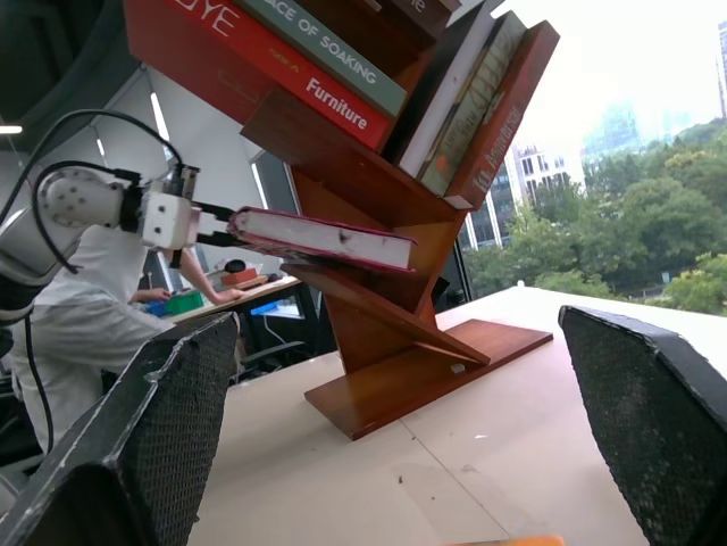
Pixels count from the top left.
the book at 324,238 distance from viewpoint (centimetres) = 40
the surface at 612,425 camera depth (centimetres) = 8
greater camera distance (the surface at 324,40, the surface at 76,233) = surface at 76,233
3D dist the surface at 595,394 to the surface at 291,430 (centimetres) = 47
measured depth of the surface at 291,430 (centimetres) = 51
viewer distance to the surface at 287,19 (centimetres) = 37
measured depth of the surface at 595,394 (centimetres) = 9
